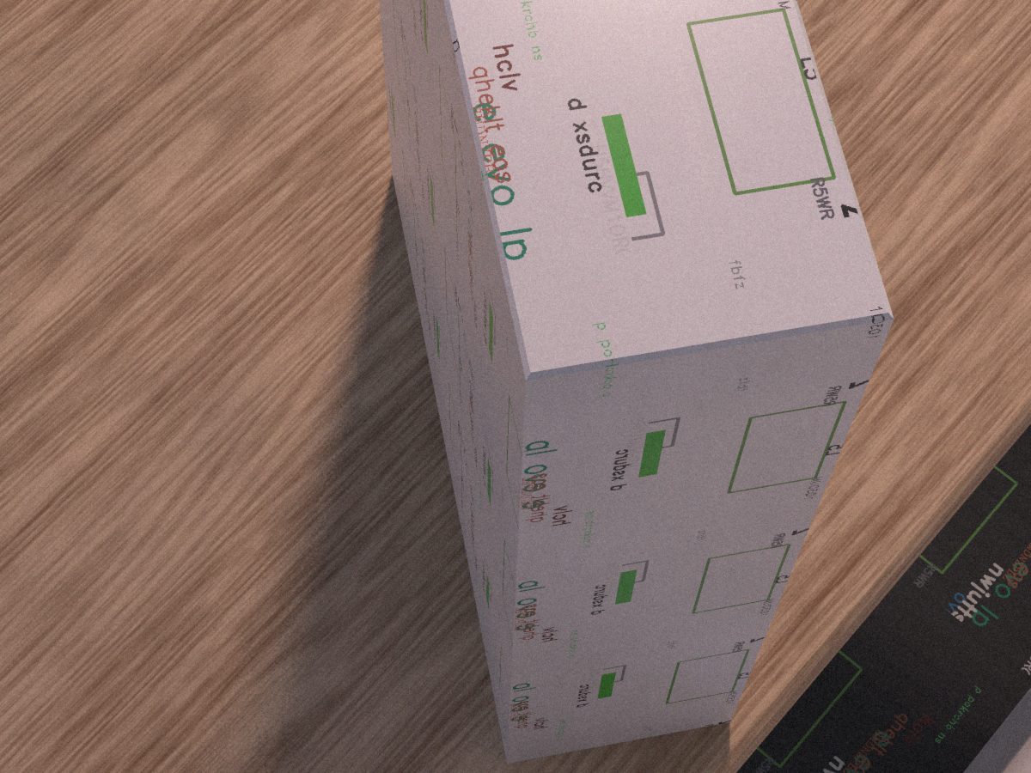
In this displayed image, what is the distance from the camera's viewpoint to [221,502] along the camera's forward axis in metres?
0.500

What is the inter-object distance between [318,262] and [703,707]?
15.7 cm

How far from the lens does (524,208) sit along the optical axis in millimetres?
296

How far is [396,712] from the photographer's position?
47.8 centimetres

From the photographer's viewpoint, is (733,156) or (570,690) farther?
(570,690)

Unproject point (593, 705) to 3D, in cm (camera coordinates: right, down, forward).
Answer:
(1.7, 7.0, 44.2)

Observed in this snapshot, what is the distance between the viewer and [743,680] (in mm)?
447

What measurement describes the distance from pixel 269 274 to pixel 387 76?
0.221 feet

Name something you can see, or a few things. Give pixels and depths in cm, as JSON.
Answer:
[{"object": "box", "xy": [628, 336], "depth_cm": 28.7}]

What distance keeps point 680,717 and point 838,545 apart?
0.211ft

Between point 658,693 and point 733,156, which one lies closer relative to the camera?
point 733,156

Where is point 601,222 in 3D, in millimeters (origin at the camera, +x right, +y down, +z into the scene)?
(13, -24, 295)

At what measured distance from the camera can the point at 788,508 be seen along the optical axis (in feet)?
1.156

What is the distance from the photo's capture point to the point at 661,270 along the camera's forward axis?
0.291 m

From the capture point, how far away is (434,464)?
505mm

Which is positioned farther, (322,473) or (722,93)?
(322,473)

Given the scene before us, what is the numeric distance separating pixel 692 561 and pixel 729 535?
0.039ft

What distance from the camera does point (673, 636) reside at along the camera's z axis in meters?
0.407
